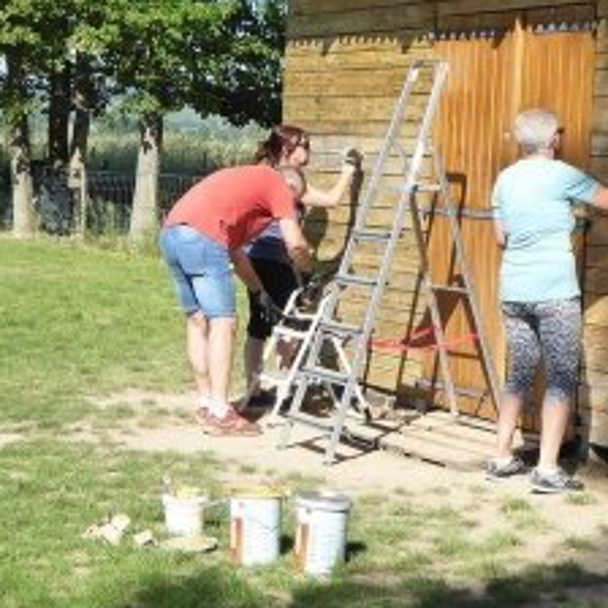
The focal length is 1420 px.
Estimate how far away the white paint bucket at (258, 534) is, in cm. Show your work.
Opposite edges: (255, 493), (255, 567)
Actual size ≈ 30.4 cm
Size in pixels = 567 - 493 = 74 px
Distance from the camera = focal length * actual size / size in pixels = 1420 * 30.4 / 74 = 583.4 cm
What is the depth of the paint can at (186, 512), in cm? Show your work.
Opposite edges: (160, 501), (207, 501)
Actual size ≈ 20.3 cm
Size in pixels = 207 - 160 = 47 px
Distance from the camera = focal length * actual size / size in pixels = 1420 * 20.3 / 47 = 613.3 cm
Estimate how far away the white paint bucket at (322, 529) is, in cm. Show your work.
Opposite edges: (322, 492), (319, 577)
Actual size ≈ 34.6 cm
Size in pixels = sqrt((322 - 319)^2 + (577 - 492)^2) = 85 px
Distance from the camera = focal length * actual size / size in pixels = 1420 * 34.6 / 85 = 578.0 cm
